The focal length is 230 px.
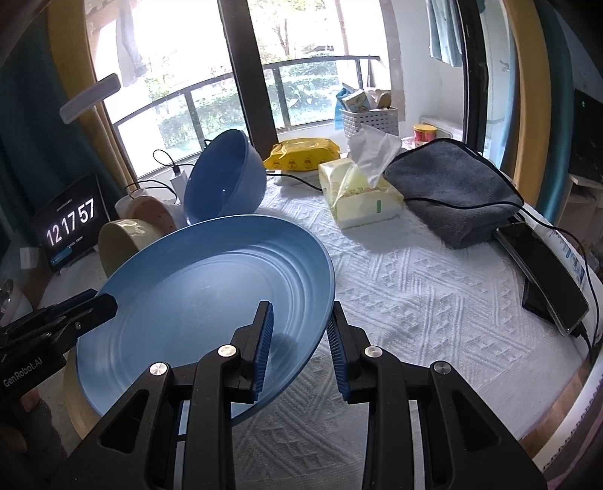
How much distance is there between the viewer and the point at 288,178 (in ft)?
1.40

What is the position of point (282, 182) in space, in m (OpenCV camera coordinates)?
(-0.031, -0.122, 0.433)

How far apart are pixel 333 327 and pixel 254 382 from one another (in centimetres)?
4.4

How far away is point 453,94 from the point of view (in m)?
1.51

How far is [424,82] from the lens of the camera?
158.9cm

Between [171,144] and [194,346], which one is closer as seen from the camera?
[194,346]

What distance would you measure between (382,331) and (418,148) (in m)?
0.32

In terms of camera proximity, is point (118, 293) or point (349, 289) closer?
point (118, 293)

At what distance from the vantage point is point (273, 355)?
11.8 centimetres

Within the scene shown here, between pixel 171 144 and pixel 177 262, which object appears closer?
pixel 177 262

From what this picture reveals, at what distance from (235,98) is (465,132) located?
66.84 inches

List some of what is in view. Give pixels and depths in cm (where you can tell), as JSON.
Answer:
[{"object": "tissue pack", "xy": [358, 196], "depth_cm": 27.5}, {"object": "yellow wipes pack", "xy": [301, 154], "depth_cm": 40.6}, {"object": "white basket", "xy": [369, 118], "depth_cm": 37.9}, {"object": "grey cloth", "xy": [452, 188], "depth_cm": 28.8}, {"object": "phone", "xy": [543, 271]}, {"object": "light blue plate", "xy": [203, 301], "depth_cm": 16.5}]

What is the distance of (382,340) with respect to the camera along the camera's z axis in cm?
17.8

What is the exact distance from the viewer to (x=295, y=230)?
0.17 meters

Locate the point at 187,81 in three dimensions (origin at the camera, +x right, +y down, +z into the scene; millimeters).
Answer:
(-907, -1344, 1374)

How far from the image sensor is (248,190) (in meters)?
0.30

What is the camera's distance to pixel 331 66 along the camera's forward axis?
160.0cm

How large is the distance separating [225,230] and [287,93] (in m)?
1.98
